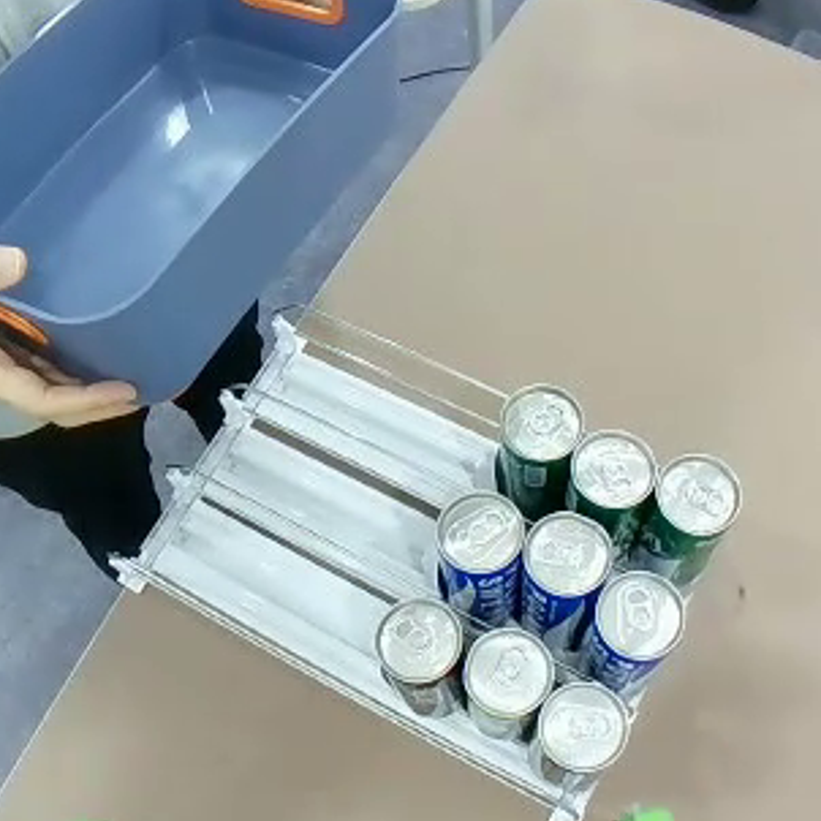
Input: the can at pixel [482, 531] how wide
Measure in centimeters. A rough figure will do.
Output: 5
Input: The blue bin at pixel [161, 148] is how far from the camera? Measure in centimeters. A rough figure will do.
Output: 58
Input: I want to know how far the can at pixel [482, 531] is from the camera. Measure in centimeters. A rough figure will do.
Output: 57
